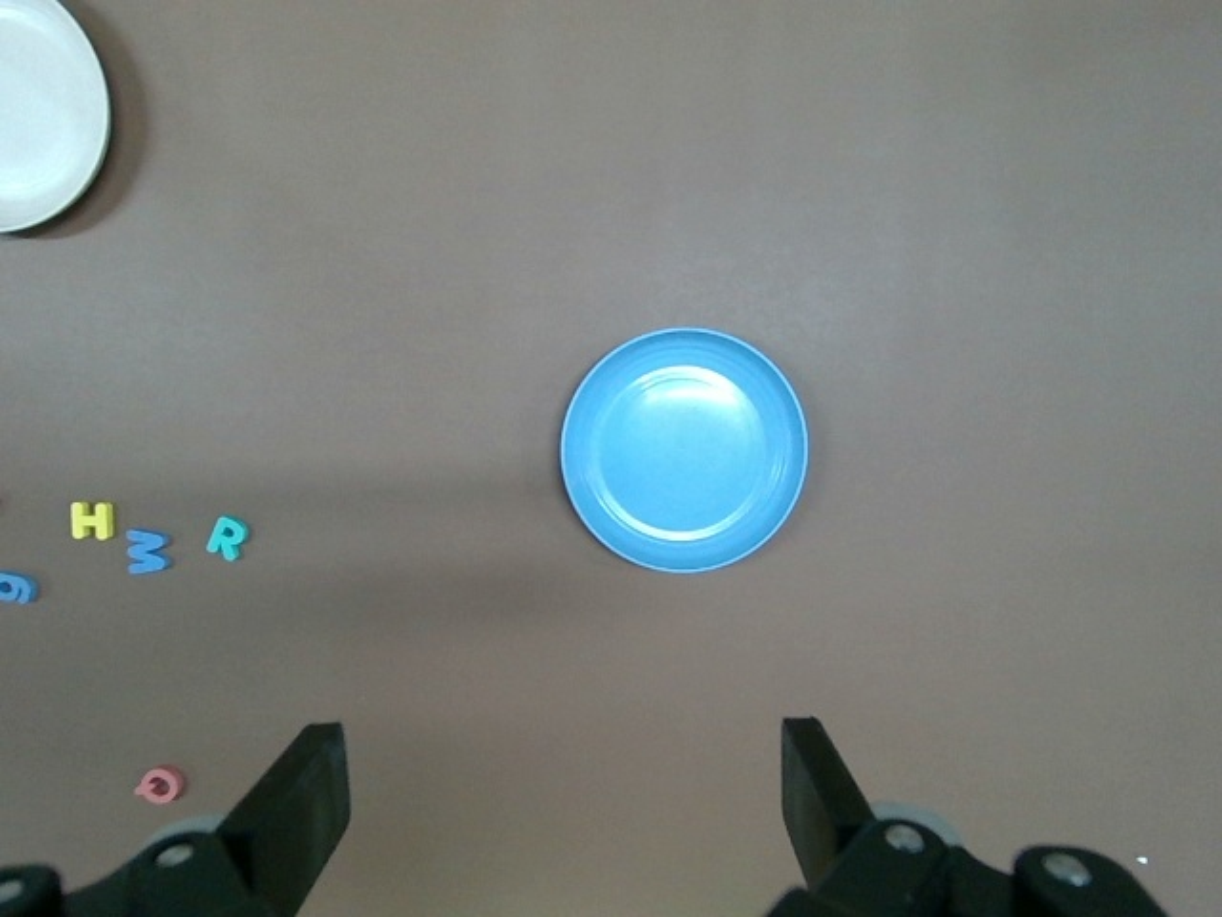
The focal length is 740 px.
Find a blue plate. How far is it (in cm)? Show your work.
Position in the image: (684, 425)
Opposite edges: (562, 450), (806, 450)
Size in the image = 806 - 562 = 244 px
Real size ≈ 19.7 cm
Distance from the camera = focal length · real size / size in the image = 740 · 19.7 / 244 = 59.7 cm
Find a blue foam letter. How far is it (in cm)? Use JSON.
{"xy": [146, 543], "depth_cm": 62.8}
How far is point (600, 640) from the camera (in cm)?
63.6
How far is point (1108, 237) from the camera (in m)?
0.594
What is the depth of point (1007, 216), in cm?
59.3
